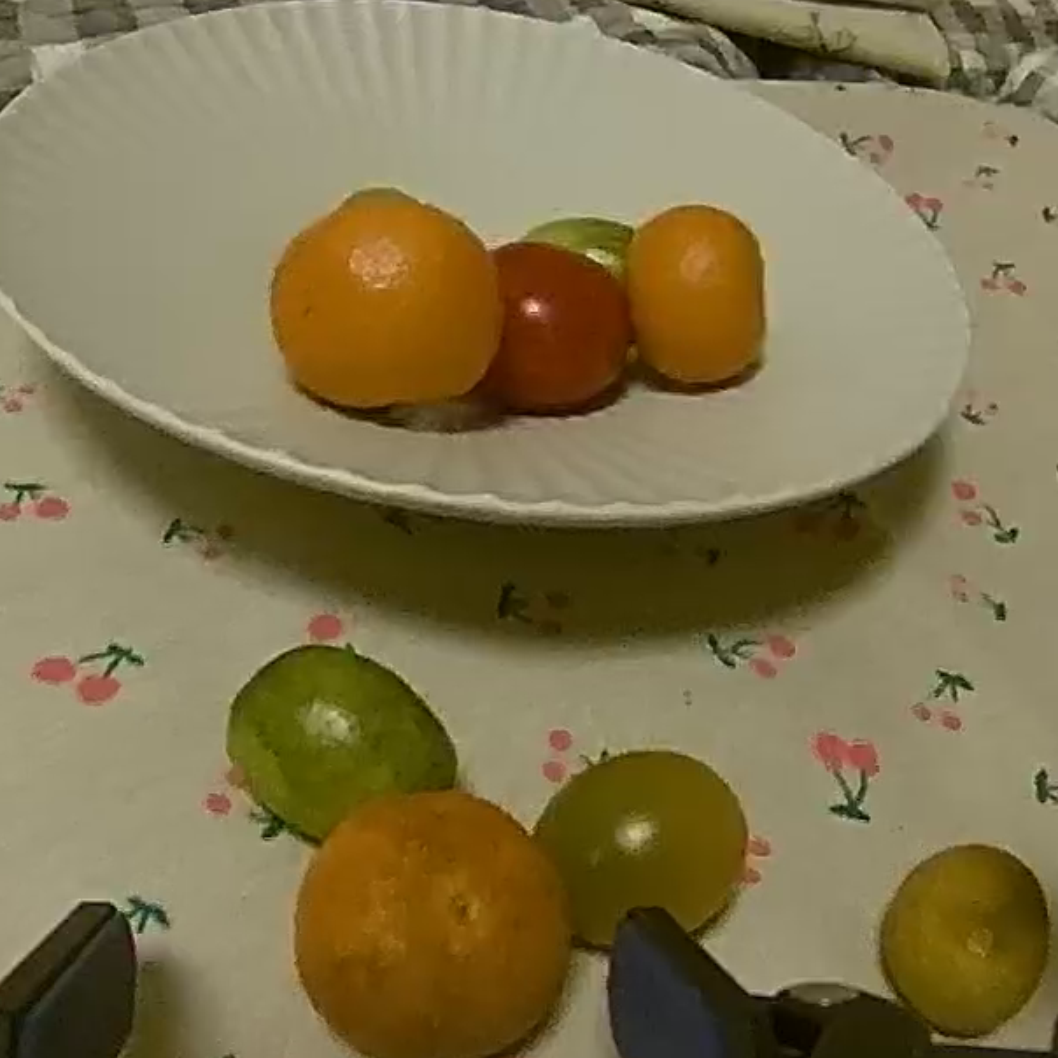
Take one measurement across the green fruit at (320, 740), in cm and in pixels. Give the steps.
True size ~ 2.9 cm
Edge pixels: (237, 776), (420, 698)
Size in pixels = sqrt((420 - 237)**2 + (776 - 698)**2) = 199 px
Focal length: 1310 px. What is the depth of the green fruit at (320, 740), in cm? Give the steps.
Depth = focal length * true size / size in pixels = 1310 * 2.9 / 199 = 19.1 cm
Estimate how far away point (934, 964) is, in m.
0.175
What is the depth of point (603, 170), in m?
0.320
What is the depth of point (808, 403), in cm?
24.7
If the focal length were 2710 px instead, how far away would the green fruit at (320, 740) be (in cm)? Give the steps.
Depth = focal length * true size / size in pixels = 2710 * 2.9 / 199 = 39.5 cm
